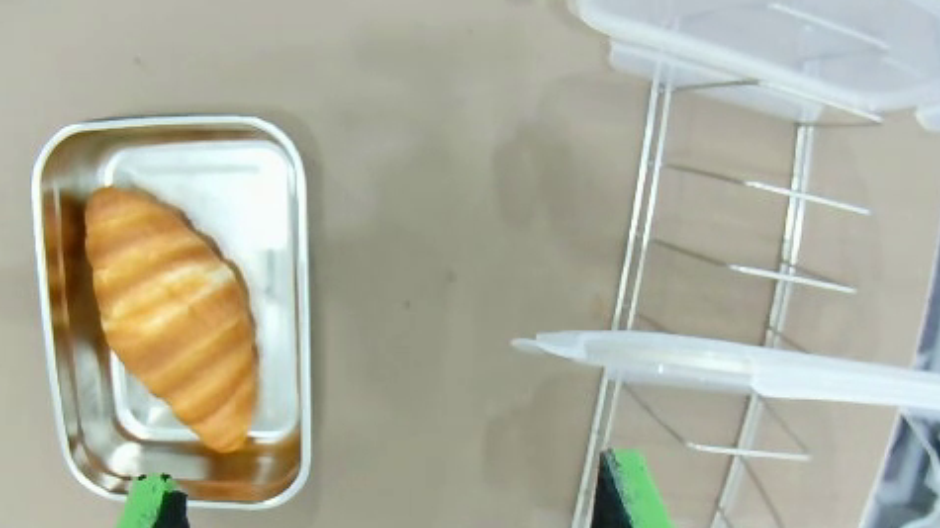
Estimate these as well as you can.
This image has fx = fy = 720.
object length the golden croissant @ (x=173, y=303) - 5 inches
